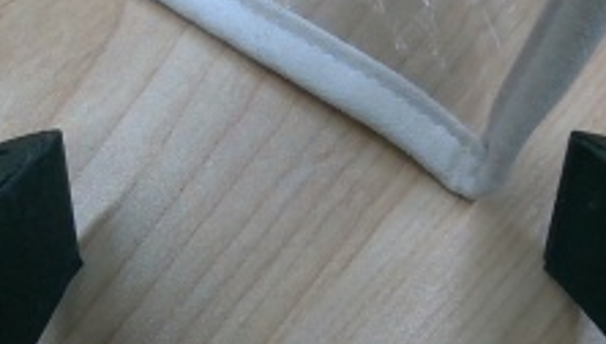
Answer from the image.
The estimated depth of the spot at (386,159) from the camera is 10.9 centimetres.
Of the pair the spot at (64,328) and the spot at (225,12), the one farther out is the spot at (225,12).
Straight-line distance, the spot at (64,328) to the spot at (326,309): 4.2 centimetres.
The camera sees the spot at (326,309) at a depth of 9.7 centimetres.
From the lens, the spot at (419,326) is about 9.7 centimetres away.
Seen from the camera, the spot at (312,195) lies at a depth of 10.5 centimetres.
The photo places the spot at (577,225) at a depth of 8.6 centimetres.
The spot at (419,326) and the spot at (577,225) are 2.9 centimetres apart.
